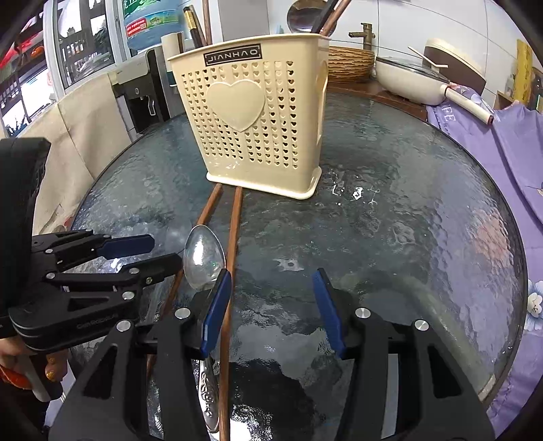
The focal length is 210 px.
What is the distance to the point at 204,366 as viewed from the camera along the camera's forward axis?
11.1cm

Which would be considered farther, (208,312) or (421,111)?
(421,111)

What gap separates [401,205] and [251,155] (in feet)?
0.555

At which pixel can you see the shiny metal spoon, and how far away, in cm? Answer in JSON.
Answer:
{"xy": [204, 258], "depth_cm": 15.5}

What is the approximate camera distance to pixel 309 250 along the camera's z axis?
17.3 centimetres

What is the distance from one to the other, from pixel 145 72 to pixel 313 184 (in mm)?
843

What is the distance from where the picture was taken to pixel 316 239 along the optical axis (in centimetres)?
17.9

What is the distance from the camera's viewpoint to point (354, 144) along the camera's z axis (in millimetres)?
291

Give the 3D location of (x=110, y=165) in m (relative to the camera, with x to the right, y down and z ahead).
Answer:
(-0.342, -0.115, 0.338)

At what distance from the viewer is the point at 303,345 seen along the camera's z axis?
0.121 meters

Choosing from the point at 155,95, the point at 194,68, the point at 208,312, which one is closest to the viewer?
the point at 208,312

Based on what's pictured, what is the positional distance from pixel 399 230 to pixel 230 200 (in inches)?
7.01

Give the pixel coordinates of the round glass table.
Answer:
(407, 221)

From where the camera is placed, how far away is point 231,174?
230 millimetres

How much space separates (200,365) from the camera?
0.112m

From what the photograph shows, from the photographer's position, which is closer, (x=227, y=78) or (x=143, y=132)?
(x=227, y=78)

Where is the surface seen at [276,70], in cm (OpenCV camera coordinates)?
(0.3, -10.7, 12.2)

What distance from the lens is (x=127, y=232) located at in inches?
7.97

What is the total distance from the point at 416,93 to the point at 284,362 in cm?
73.3
